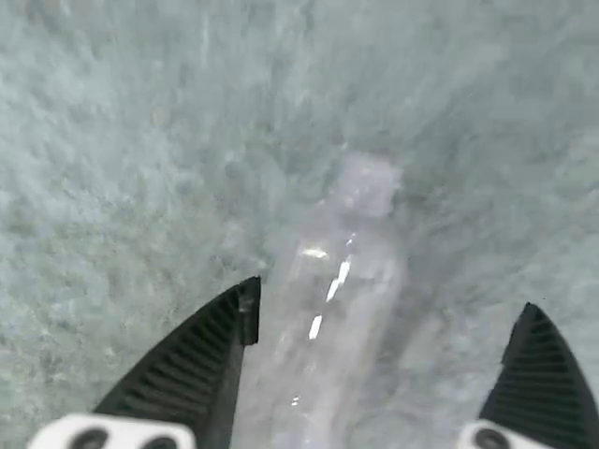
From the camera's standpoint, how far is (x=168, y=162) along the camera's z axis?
0.468 ft

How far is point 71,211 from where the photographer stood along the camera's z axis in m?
0.146

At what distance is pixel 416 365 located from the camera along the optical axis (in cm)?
17.7

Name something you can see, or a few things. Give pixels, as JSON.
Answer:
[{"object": "clear bottle", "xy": [342, 299]}]

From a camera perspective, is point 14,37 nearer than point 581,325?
Yes

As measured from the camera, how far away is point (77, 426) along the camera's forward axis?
2.82 inches

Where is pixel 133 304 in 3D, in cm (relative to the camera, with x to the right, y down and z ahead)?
(-6.5, 3.0, 15.8)

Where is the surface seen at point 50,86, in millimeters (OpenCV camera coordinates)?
(-81, -44, 133)

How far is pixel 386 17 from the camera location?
13.2cm

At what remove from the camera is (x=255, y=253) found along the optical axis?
156 millimetres

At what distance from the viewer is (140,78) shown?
134mm

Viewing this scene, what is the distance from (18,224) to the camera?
146 millimetres

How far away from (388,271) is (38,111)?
0.132 meters

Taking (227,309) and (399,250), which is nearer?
(227,309)

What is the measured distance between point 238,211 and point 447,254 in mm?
81

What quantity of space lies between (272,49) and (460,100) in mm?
64
